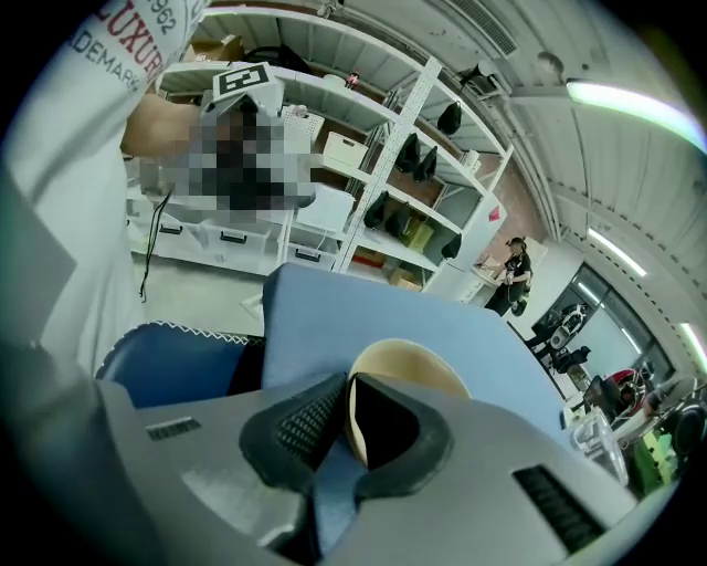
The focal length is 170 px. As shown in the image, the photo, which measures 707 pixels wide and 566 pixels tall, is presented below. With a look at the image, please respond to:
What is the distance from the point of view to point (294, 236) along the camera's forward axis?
1.048 meters

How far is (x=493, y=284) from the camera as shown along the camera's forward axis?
2167mm

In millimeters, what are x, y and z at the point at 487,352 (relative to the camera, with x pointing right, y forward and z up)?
(294, 292, -135)

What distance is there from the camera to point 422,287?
171.6cm

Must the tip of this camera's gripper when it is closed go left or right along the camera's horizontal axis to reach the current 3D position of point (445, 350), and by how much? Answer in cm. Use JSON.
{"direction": "right", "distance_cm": 15.7}

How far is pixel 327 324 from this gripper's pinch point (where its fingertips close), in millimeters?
88

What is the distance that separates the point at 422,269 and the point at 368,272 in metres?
0.615

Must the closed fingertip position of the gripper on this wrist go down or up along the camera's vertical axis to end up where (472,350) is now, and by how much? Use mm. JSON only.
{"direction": "down", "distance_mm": 65}

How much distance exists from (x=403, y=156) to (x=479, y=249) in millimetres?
1373

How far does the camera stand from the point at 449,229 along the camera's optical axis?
1.455m

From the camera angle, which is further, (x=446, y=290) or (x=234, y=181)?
(x=446, y=290)

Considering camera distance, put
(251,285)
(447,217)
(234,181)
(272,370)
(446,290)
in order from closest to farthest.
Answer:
(272,370) → (234,181) → (251,285) → (447,217) → (446,290)

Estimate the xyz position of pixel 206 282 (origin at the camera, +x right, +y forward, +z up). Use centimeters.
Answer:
(-113.8, 104.0, 5.9)

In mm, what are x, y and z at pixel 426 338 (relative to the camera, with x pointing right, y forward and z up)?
(117, 246, -78)

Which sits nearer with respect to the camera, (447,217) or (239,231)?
(239,231)

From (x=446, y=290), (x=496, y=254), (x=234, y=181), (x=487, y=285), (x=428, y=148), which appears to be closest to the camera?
(x=234, y=181)

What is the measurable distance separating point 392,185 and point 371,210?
80.1cm

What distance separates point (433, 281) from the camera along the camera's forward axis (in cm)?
170.6

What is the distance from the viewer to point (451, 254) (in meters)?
1.377

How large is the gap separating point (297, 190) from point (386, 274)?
76.65 inches

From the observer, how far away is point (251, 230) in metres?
0.944

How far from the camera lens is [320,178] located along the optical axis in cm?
134.4

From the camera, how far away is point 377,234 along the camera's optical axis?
1.495 metres

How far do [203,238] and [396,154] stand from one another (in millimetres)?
1348

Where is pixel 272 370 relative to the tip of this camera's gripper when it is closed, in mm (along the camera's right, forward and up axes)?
(-60, 16, -14)

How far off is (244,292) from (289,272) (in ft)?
3.891

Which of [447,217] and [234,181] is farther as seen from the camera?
[447,217]
